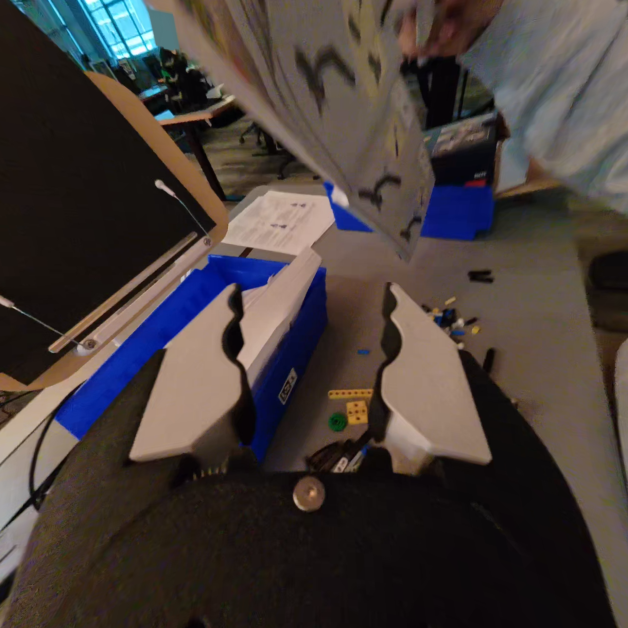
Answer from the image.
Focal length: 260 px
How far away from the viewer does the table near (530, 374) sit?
about 12.1 in
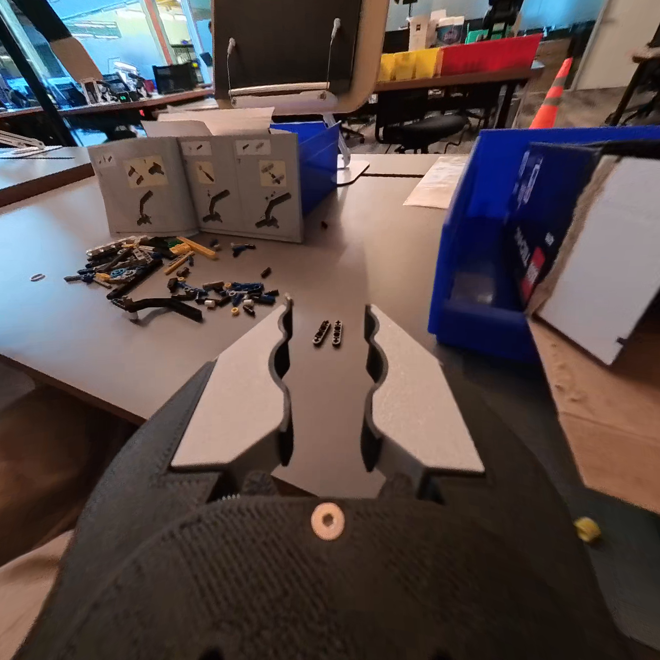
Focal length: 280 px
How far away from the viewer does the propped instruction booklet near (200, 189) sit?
about 16.2 in
